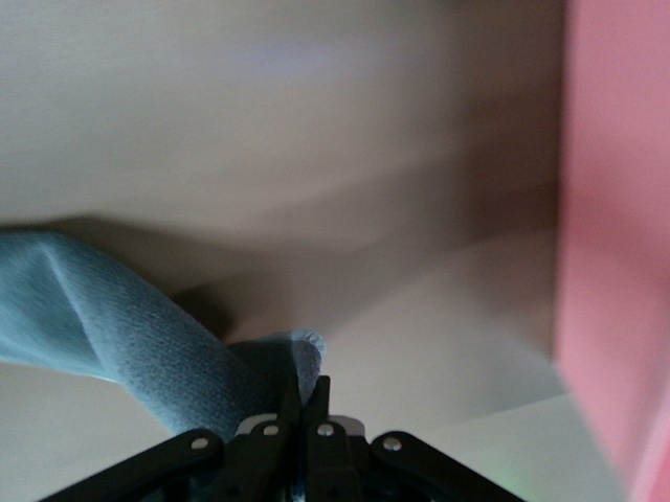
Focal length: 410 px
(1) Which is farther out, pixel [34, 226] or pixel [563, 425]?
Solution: Pixel [563, 425]
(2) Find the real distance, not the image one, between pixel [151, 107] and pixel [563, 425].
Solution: 42.0 centimeters
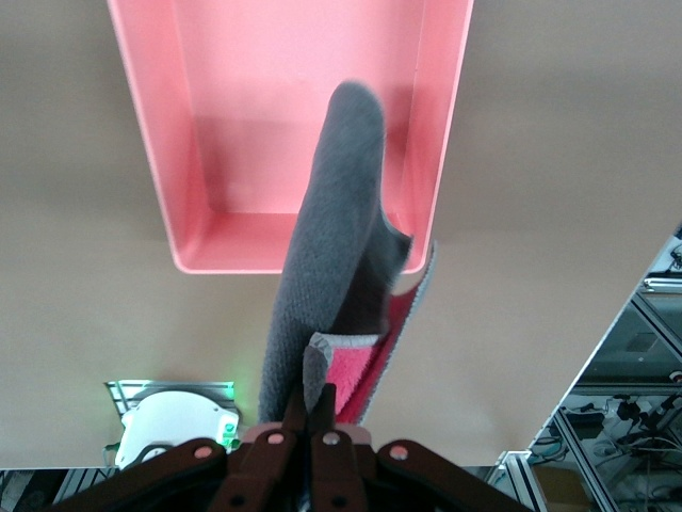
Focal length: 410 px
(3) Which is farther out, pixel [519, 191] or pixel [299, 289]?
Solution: Pixel [519, 191]
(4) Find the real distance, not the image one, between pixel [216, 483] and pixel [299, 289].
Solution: 7.4 centimeters
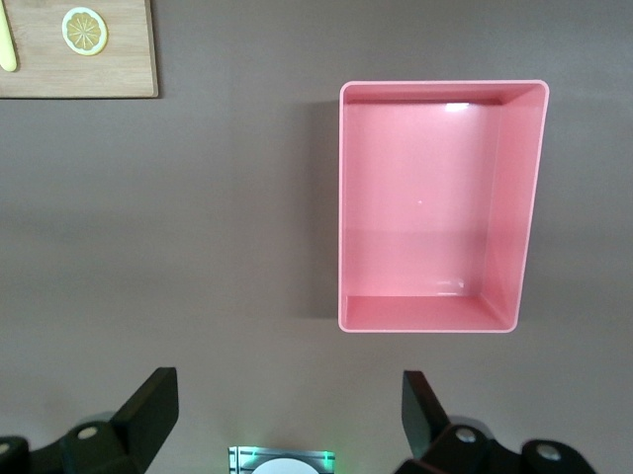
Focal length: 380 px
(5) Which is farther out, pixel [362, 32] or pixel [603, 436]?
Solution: Pixel [603, 436]
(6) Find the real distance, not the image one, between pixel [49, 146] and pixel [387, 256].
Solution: 53.6 centimeters
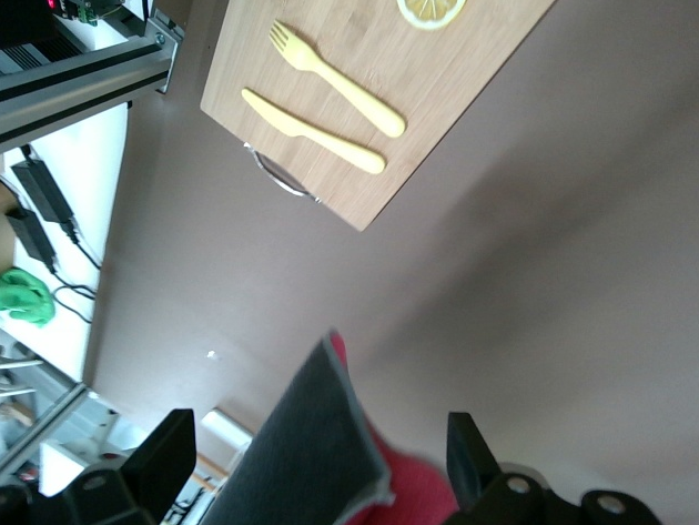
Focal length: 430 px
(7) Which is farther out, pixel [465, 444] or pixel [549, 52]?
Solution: Pixel [549, 52]
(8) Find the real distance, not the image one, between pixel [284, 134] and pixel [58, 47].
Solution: 31.1 centimeters
